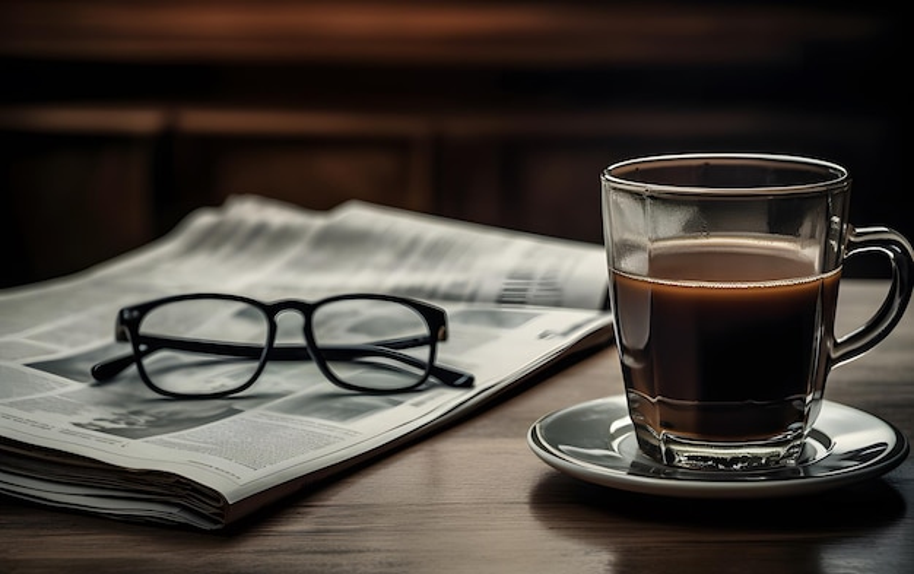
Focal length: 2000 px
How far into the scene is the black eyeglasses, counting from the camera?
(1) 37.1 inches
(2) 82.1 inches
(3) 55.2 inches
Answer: (1) 37.1 inches
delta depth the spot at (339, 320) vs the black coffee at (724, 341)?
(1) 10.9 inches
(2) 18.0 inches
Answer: (1) 10.9 inches
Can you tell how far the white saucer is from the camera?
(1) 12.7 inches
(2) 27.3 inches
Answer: (2) 27.3 inches
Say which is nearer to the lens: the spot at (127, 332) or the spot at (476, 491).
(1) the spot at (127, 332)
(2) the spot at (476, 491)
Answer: (2) the spot at (476, 491)
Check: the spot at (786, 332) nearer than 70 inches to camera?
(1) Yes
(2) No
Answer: (1) Yes
